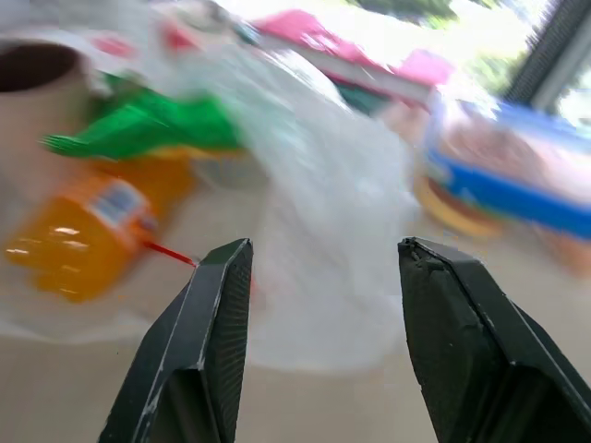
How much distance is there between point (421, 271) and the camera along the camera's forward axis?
82mm

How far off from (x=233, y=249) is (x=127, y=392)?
0.037 meters

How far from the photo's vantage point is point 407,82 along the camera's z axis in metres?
0.390

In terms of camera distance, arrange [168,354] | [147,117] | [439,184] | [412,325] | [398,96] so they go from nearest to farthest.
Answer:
[168,354] < [412,325] < [147,117] < [439,184] < [398,96]

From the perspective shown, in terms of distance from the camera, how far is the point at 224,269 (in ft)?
0.244

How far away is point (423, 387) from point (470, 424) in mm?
18

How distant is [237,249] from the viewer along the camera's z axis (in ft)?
0.278

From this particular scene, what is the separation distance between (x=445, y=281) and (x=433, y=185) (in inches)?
8.89

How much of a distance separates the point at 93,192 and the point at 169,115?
62mm

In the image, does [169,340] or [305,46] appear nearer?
[169,340]

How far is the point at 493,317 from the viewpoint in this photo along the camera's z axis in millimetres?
62

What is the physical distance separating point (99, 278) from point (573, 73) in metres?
0.642

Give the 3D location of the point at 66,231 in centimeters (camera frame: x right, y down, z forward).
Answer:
(-12.2, 0.5, 19.5)

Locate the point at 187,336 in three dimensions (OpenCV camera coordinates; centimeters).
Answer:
(-1.8, 1.9, 6.1)

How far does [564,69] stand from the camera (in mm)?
506

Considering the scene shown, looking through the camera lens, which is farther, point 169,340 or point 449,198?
point 449,198

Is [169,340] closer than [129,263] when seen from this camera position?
Yes

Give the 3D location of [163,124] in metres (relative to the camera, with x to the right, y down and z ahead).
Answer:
(-0.069, -0.053, 0.197)

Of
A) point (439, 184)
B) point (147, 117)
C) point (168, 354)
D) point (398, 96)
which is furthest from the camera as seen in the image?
point (398, 96)

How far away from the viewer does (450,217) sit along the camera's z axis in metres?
0.292

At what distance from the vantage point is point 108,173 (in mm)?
219

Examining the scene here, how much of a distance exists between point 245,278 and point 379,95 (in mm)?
361

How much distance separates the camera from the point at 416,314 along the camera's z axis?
8.5 cm
